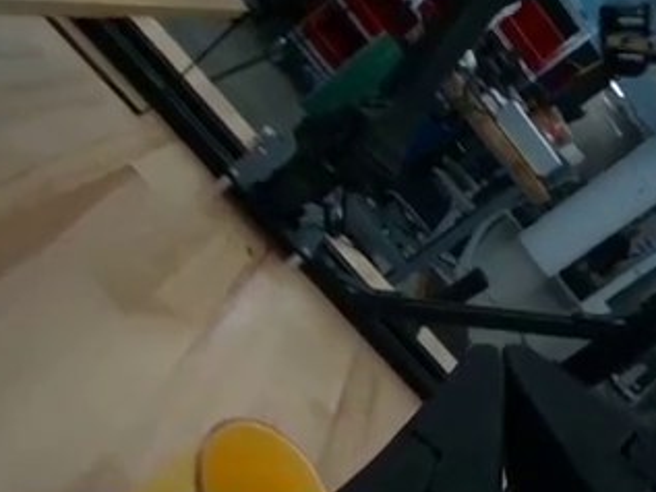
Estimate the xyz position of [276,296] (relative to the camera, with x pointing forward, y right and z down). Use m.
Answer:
(0.655, -0.047, 0.048)

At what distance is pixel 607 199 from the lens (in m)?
4.299

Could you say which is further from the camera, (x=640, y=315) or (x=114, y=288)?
(x=640, y=315)

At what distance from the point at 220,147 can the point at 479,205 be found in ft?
6.759

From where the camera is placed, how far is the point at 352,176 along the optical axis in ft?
2.241

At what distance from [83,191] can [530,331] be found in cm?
45.9

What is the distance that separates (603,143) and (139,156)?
418.1 centimetres

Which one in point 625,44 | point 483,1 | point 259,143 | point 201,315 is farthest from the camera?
point 259,143

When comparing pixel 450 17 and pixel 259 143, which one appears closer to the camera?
pixel 450 17

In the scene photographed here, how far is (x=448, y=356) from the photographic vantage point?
0.899 meters

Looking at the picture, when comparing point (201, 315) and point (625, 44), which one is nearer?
point (625, 44)

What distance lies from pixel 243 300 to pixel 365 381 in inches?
6.42

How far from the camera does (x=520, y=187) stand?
2.379 metres

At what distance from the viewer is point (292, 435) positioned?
1.747ft

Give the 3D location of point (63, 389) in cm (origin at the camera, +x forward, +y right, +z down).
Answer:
(39.9, -14.5, 8.0)

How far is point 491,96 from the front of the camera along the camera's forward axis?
251.6cm

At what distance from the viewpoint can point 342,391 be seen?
25.07 inches

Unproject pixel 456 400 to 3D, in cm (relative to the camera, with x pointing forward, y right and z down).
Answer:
(8.0, 1.6, 1.9)

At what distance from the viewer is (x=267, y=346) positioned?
58.9 cm

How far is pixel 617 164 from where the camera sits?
424.7cm

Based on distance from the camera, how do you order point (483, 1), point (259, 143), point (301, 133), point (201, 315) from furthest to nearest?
point (259, 143)
point (301, 133)
point (483, 1)
point (201, 315)

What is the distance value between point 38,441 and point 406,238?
8.209 ft

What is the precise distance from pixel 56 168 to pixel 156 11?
142 millimetres
